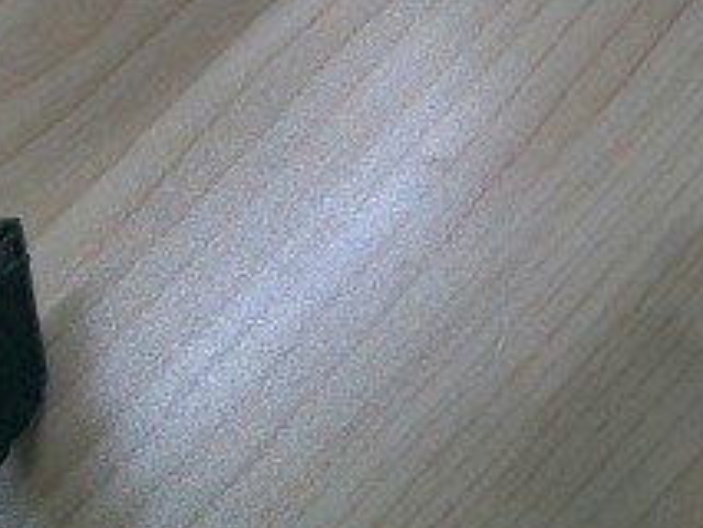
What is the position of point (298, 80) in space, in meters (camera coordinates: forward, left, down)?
(0.115, 0.009, -0.030)

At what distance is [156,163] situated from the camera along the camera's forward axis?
109mm

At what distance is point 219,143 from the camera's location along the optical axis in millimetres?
110

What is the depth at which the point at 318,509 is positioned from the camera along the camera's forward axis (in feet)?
0.30

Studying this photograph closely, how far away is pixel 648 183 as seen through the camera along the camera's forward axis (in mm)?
110

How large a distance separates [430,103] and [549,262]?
1.24 inches

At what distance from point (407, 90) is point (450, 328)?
4.0 centimetres

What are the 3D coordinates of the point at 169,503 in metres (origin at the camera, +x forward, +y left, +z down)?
(0.091, 0.023, 0.030)

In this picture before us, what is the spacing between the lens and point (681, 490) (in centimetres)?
9.3

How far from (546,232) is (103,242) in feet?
0.21

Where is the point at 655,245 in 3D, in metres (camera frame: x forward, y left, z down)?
(0.106, -0.045, -0.003)

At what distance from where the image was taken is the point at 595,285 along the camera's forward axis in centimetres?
10.3

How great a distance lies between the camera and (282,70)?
0.12 metres

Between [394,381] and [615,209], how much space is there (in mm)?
43

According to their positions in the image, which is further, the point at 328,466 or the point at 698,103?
the point at 698,103

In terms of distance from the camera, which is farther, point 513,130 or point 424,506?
point 513,130

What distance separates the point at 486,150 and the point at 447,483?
50mm

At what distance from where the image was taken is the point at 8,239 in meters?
0.08

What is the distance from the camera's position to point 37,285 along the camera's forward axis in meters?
0.10
